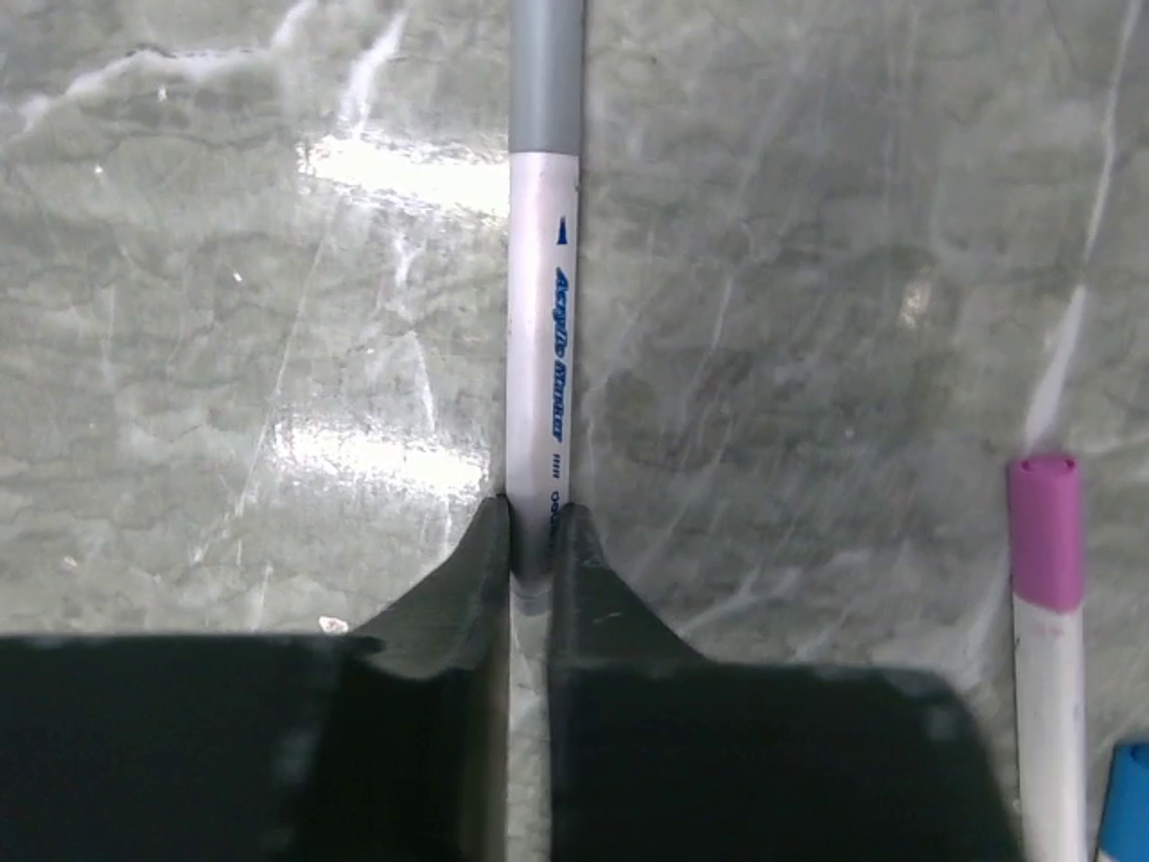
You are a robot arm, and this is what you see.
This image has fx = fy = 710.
> Check the length of the pink cap at pixel (1045, 523). Report lengths in mm.
33 millimeters
> What is the distance between the camera and the white pen at pixel (539, 342)? Report lengths in mm.
130 millimeters
